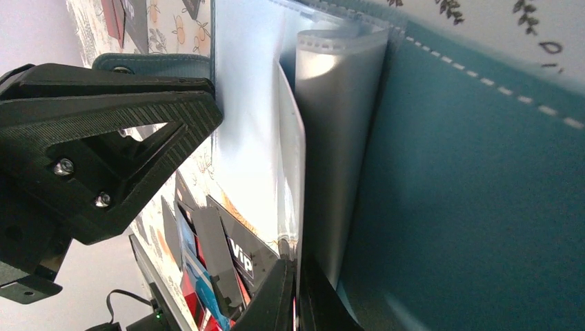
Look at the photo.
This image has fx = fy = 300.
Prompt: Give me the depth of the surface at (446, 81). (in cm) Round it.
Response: 6

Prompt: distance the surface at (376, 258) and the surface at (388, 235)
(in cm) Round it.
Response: 1

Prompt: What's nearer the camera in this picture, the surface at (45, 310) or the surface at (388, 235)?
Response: surface at (388, 235)

